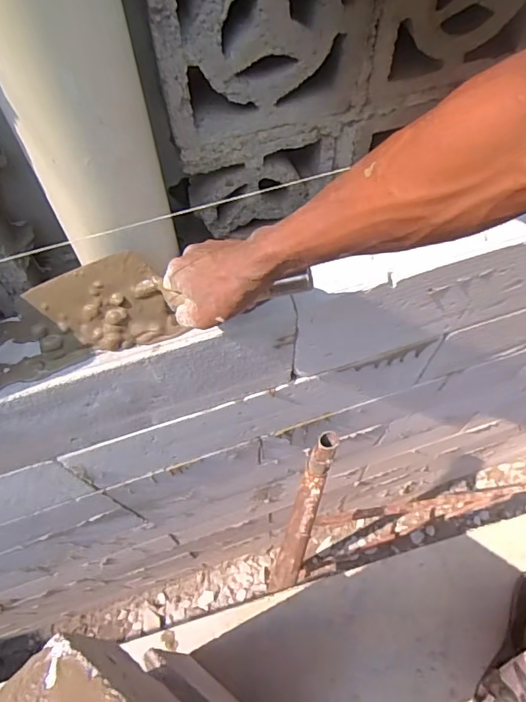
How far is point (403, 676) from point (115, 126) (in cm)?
72.9

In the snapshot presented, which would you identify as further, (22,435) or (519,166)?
(22,435)

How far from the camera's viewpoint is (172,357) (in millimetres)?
555

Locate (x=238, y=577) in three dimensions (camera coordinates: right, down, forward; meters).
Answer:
(-0.098, 0.902, 2.034)

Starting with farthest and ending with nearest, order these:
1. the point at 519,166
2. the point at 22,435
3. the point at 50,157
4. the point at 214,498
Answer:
the point at 214,498, the point at 22,435, the point at 50,157, the point at 519,166

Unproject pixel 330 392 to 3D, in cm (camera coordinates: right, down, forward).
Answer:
(10.4, 6.3, 78.9)

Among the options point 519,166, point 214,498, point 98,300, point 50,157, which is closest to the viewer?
point 519,166

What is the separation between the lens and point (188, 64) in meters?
0.45

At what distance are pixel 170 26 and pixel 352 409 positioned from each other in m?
0.68

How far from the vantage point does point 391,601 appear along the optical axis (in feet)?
2.34

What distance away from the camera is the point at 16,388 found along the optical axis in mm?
520

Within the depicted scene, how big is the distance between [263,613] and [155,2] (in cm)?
70.7

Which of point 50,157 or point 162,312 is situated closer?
point 50,157

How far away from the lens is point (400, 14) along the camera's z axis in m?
0.47

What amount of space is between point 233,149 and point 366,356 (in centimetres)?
33.5

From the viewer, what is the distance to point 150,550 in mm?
1392

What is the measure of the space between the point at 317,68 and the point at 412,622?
27.32 inches

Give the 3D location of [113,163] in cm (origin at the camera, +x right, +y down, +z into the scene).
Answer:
(-12.6, -15.8, 42.9)

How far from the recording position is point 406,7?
0.46 metres

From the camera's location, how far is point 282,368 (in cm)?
66.6

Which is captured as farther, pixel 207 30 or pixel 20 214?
pixel 20 214

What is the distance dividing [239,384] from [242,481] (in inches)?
20.16

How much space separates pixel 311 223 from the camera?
0.35 meters
